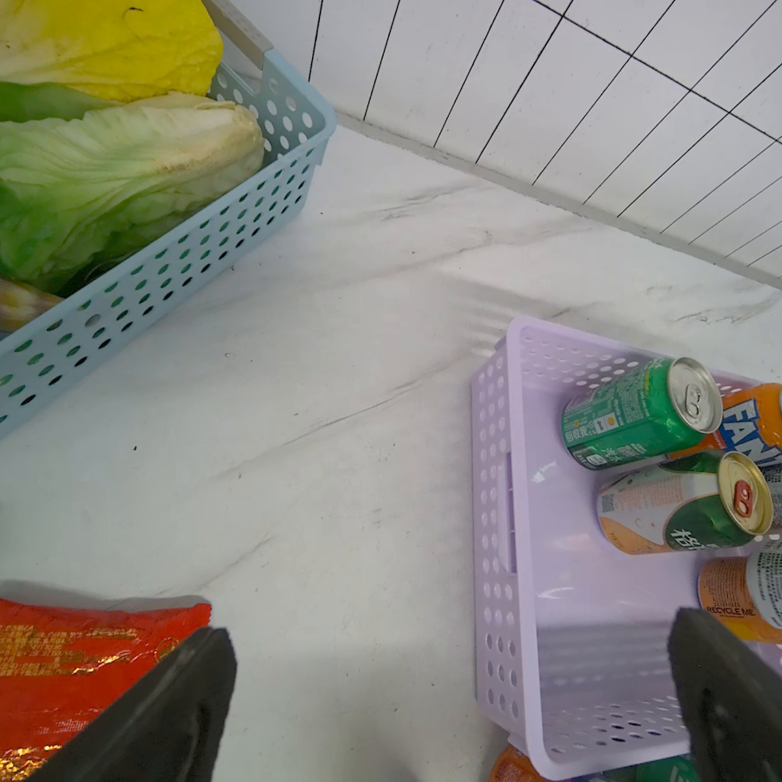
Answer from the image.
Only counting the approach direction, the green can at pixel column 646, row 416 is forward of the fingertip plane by 21 centimeters.
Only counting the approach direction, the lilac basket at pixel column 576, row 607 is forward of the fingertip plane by 18 centimeters.
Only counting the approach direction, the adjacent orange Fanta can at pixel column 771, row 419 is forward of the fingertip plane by 24 centimeters.
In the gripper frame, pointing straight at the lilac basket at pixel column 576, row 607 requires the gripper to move down.
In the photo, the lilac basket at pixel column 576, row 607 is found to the right of the gripper.
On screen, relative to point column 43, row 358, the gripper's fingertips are lower.
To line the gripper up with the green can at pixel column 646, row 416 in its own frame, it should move 16 centimeters to the right and 7 centimeters down.
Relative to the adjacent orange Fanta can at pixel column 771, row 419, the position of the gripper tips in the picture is lower.
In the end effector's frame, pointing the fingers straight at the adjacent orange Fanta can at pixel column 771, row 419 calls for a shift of 28 centimeters to the right and 9 centimeters down.
